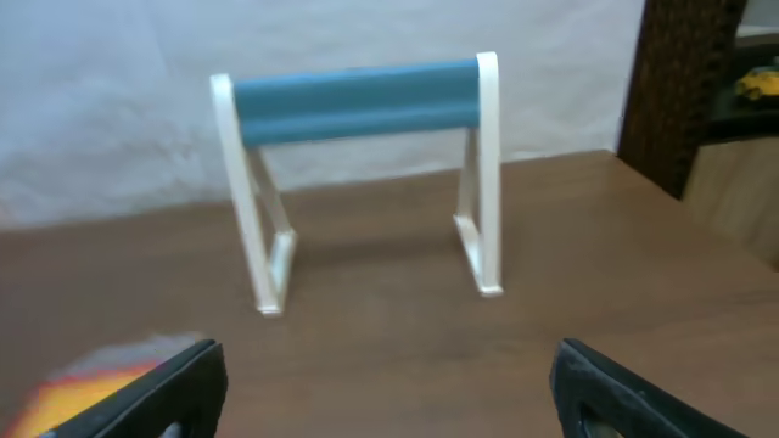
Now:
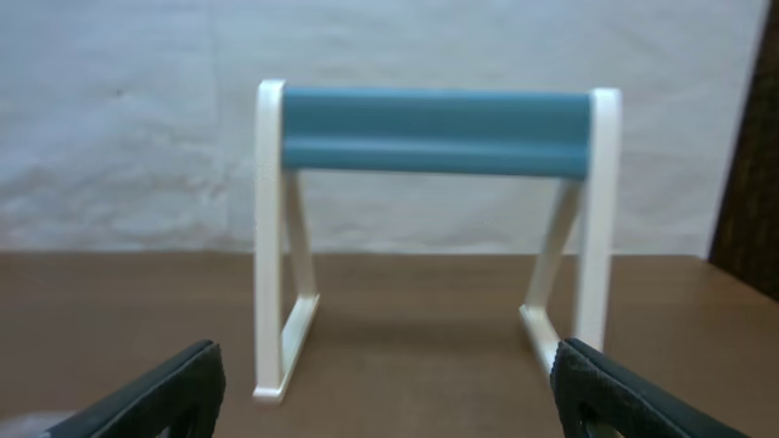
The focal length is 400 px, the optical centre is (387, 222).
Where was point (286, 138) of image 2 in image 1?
[243, 124]
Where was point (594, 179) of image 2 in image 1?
[483, 127]
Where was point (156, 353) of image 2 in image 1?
[177, 294]
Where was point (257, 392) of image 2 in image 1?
[261, 309]
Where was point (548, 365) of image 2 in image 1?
[472, 262]
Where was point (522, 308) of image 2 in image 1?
[455, 216]
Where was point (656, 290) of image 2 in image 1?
[567, 185]
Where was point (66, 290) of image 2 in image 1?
[84, 255]
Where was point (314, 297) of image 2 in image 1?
[289, 232]
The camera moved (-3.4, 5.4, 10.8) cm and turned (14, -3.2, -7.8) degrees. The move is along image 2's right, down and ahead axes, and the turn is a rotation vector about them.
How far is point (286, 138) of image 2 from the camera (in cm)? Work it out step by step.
In image 1: (243, 124)
Lens distortion: small
With the camera's turn undone = (243, 124) rotated by (-14, 3.2, 7.8) degrees = (279, 208)
Parallax in y = 208 - 138 = 70 px
Pixels from centre = 208 - 222 = -14 px
Depth = (focal length · move down - pixels from centre · move ahead) / parallax = (400 · 5.4 - (-14) · 10.8) / 70 = (2160 - (-151.2)) / 70 = 2311.2 / 70 = 33.0 cm
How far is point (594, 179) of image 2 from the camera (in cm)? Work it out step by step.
In image 1: (483, 127)
Lens distortion: small
With the camera's turn undone = (483, 127) rotated by (-14, 3.2, 7.8) degrees = (510, 241)
Parallax in x = 510 - 594 = -84 px
Pixels from centre = 510 - 387 = 123 px
Depth = (focal length · move right - pixels from centre · move ahead) / parallax = (400 · (-3.4) - 123 · 10.8) / (-84) = (-1360 - 1328.4) / (-84) = -2688.4 / (-84) = 32.0 cm
